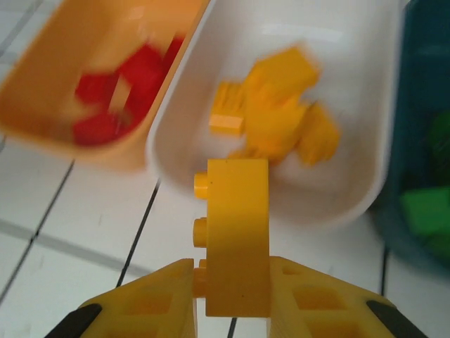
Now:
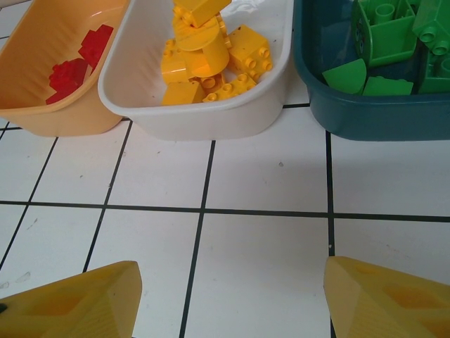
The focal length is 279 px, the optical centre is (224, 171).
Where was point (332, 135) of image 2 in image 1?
[389, 253]
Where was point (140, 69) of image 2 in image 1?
[188, 115]
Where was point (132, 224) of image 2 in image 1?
hidden
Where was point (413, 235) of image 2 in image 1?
out of view
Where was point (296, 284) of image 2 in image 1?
out of view
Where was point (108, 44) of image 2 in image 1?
[162, 88]
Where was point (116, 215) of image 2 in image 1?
hidden
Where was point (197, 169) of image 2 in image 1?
hidden
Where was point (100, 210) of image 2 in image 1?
[119, 269]
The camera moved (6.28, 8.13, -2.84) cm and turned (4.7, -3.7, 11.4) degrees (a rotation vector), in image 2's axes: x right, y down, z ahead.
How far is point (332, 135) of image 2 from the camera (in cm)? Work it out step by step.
Match in image 1: (389, 253)
Lens distortion: small
Corrected for the turn = (389, 253) rotated by (-4.7, 3.7, -11.4) degrees = (435, 244)
Disparity in y = 244 - 135 = 109 px
Pixels from centre = 244 - 171 = 73 px
Depth = (focal length * move down - pixels from centre * move ahead) / disparity = (279 * 8.13 - 73 * (-2.84)) / 109 = (2268.27 - (-207.32)) / 109 = 2475.59 / 109 = 22.7 cm
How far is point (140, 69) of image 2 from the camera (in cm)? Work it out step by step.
Match in image 1: (188, 115)
Lens distortion: small
Corrected for the turn = (188, 115) rotated by (-4.7, 3.7, -11.4) degrees = (199, 145)
Disparity in y = 145 - 69 = 76 px
Pixels from centre = 145 - 171 = -26 px
Depth = (focal length * move down - pixels from centre * move ahead) / disparity = (279 * 8.13 - (-26) * (-2.84)) / 76 = (2268.27 - 73.84) / 76 = 2194.43 / 76 = 28.9 cm
